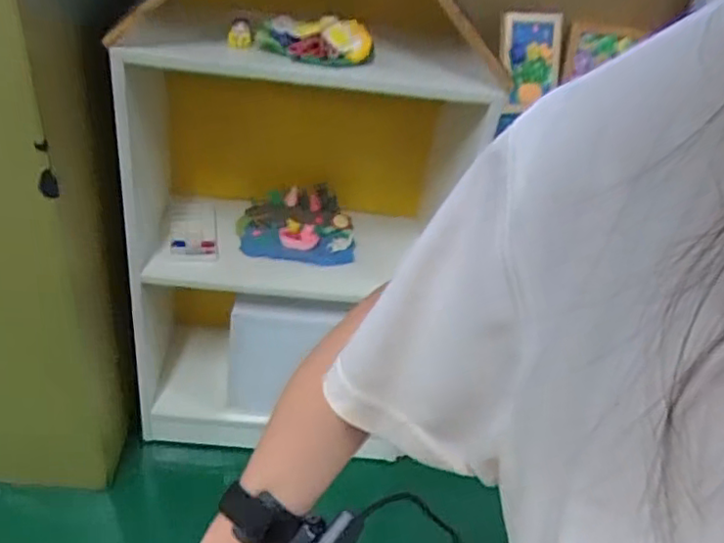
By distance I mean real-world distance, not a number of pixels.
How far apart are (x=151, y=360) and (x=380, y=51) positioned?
79.7 centimetres

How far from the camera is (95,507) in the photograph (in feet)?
4.138

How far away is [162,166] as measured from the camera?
1.391 metres

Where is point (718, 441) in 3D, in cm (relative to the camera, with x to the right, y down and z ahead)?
(8.5, 4.1, 15.6)

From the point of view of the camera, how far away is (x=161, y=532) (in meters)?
1.278

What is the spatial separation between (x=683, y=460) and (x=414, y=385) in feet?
0.559

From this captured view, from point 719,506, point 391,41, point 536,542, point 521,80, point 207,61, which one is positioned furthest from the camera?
point 521,80

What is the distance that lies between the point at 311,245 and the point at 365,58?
1.356 ft

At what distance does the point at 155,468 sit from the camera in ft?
4.800

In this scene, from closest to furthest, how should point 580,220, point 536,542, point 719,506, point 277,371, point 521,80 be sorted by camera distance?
point 719,506 < point 580,220 < point 536,542 < point 521,80 < point 277,371

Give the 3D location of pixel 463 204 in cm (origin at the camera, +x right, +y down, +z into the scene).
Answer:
(4.2, -2.8, 27.0)

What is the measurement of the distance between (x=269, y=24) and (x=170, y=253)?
0.459 metres

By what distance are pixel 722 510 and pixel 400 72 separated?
0.969 m

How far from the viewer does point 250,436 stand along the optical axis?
144.1 cm

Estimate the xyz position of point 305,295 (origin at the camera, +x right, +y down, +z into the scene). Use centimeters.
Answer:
(-11.7, 5.1, 125.6)

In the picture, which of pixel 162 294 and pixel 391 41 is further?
pixel 162 294

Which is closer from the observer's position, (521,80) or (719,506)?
(719,506)

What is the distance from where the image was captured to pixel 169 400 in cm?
137.5

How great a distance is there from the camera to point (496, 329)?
0.837ft

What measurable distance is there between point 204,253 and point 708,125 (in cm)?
112.4

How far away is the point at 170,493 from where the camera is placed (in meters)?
1.344

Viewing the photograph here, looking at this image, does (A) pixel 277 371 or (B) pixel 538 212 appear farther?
(A) pixel 277 371

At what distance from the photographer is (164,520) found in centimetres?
130.0
